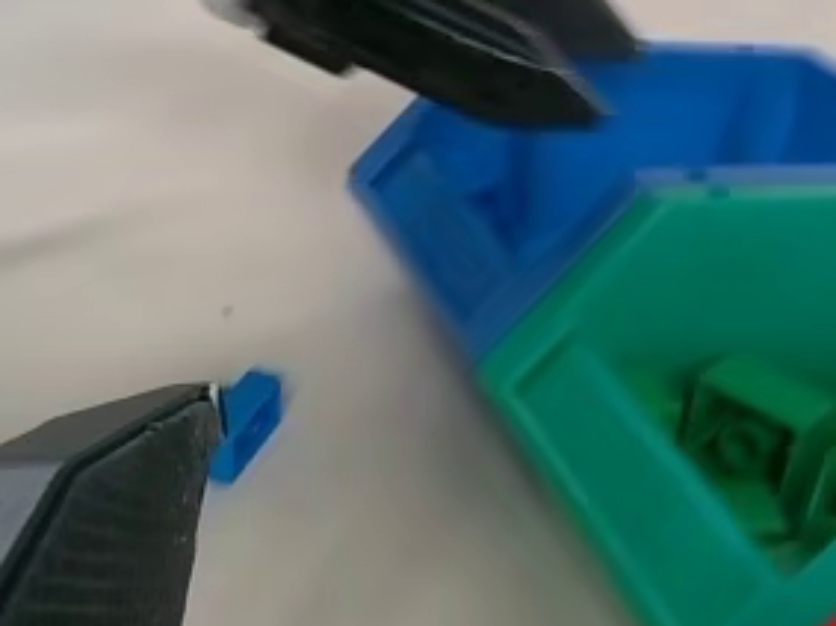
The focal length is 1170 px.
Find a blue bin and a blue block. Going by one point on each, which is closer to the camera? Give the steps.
Blue bin: pixel (465, 217), depth ≈ 33.1 cm
Blue block: pixel (255, 397), depth ≈ 29.6 cm
Comparison: 29.6 < 33.1
Closer: blue block
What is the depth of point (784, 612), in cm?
21.7
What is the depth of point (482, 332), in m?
0.302
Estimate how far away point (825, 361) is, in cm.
33.7
